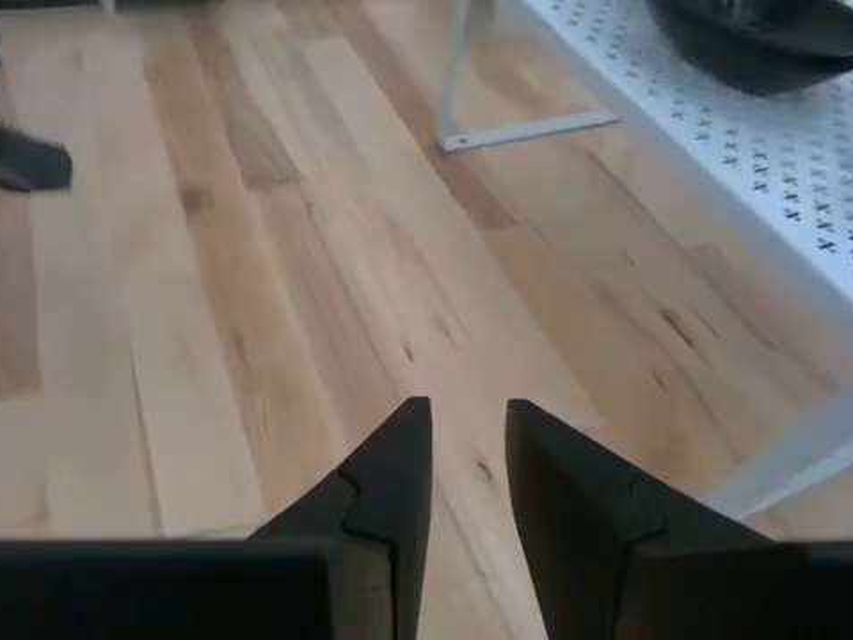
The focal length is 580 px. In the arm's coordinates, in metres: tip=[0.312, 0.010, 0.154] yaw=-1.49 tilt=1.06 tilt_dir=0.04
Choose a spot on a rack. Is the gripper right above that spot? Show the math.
Rack: pixel (770, 196)
Going straight down, the gripper lands at: (406, 630)
Gap right in the image ≈ 0.122 m
Gap up in the image ≈ 0.116 m
Image right, in the arm's axes = (cos(yaw), sin(yaw)) = (cos(-1.49), sin(-1.49)) = (0.081, -0.997)
Image up, in the arm's axes = (-sin(yaw), cos(yaw)) = (0.997, 0.081)
Move = gap right × image right + gap up × image up = 0.122 × (0.081, -0.997) + 0.116 × (0.997, 0.081) = (0.126, -0.112) m
New position = tip + move = (0.312, 0.010) + (0.126, -0.112) = (0.438, -0.102) m
Distance to move = √(0.126² + (-0.112)²) = 0.169 m
Lined up (within 0.02 m)? 0.169 ≥ 0.02, so no
